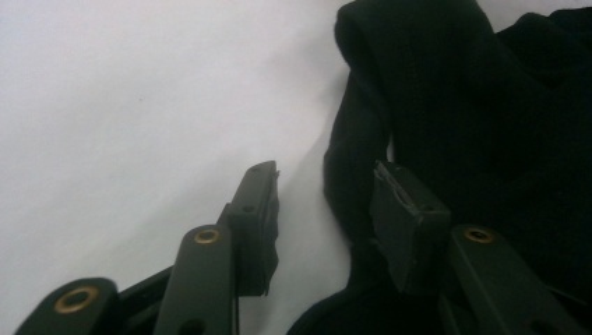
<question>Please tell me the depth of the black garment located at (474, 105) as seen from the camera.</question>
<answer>168 millimetres</answer>
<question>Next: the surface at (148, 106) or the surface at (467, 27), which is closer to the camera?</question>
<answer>the surface at (148, 106)</answer>
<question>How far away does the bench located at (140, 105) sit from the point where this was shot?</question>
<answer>133 millimetres</answer>
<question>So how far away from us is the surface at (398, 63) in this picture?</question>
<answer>135 millimetres</answer>
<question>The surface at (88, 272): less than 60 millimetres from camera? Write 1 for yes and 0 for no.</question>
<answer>0</answer>
